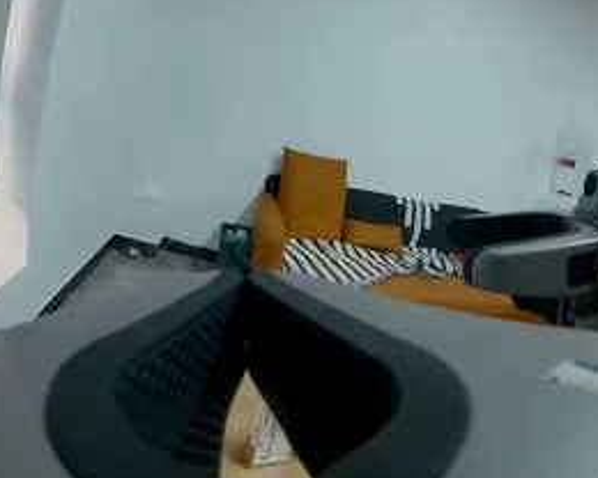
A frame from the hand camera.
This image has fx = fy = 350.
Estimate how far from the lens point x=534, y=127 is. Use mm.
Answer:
Around 2259 millimetres
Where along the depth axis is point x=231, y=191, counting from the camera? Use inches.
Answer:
Around 81.0 inches
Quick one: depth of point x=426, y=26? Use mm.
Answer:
Around 1846 millimetres
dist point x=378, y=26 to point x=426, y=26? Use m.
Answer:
Around 0.334 metres
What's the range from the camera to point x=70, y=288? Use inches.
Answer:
Around 58.7 inches
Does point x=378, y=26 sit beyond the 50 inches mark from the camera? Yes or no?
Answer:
Yes
